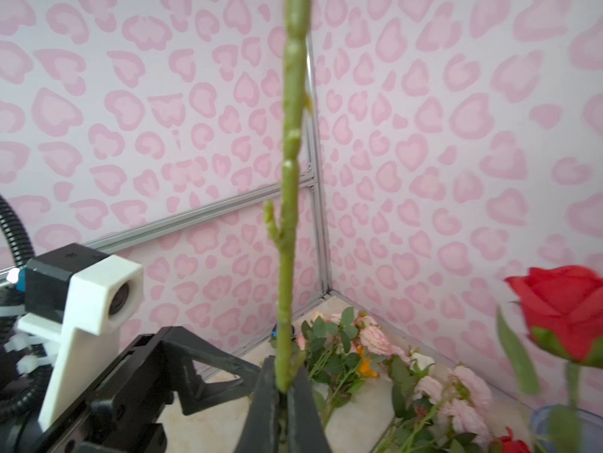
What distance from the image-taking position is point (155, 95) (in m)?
0.52

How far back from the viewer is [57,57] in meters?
0.42

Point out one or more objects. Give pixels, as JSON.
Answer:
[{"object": "long green stem", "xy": [288, 196]}]

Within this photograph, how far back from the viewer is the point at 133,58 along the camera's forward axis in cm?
48.7

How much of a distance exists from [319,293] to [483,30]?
780 mm

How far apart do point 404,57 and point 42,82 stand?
685mm

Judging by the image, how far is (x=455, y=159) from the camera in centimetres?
52.0

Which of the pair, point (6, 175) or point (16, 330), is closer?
point (16, 330)

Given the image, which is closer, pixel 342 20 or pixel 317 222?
pixel 342 20

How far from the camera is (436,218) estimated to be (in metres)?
0.58

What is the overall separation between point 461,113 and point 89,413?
61.8 centimetres

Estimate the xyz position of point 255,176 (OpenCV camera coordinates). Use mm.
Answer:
(-132, -131, 707)

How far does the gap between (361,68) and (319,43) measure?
15.7 centimetres

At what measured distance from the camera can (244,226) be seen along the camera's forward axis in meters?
0.72

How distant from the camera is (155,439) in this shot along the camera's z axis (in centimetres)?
16.6

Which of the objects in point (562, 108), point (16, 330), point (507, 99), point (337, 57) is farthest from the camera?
point (337, 57)

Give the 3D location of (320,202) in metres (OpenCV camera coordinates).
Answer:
(0.057, -0.073, 0.837)

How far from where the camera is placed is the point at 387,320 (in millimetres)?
782
